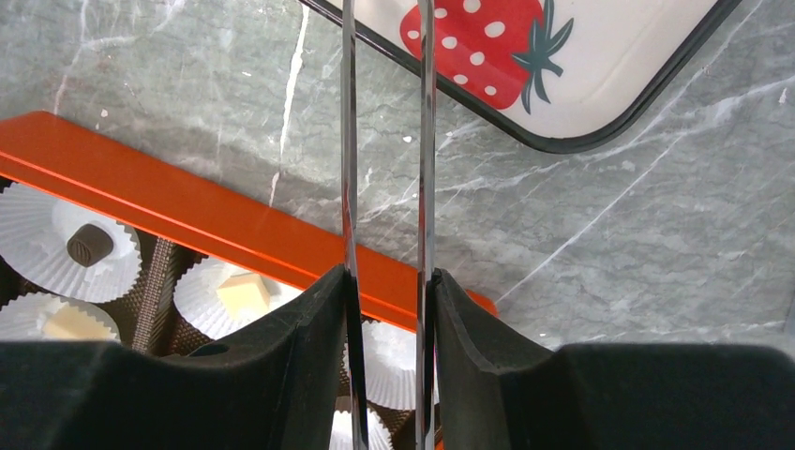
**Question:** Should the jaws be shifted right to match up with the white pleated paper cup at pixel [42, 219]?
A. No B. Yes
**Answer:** A. No

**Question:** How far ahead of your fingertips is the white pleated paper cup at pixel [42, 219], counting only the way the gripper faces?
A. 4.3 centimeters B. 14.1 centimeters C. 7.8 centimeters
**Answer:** C. 7.8 centimeters

